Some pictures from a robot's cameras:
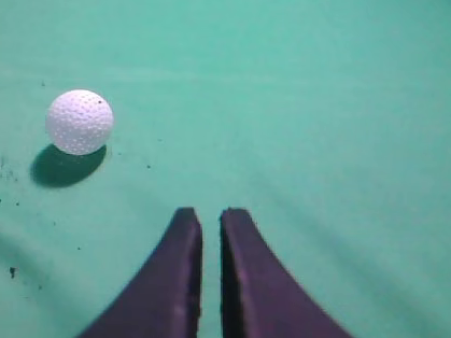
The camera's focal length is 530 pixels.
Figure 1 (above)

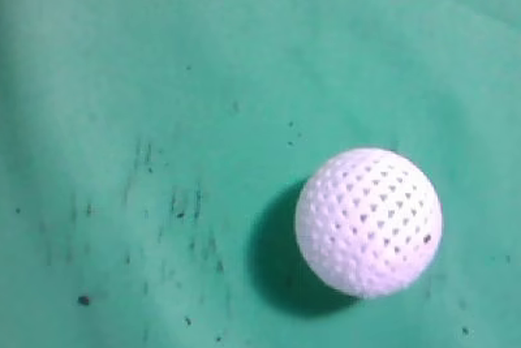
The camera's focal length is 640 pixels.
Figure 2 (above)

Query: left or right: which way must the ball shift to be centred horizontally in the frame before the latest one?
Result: Right.
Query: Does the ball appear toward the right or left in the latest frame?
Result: Right.
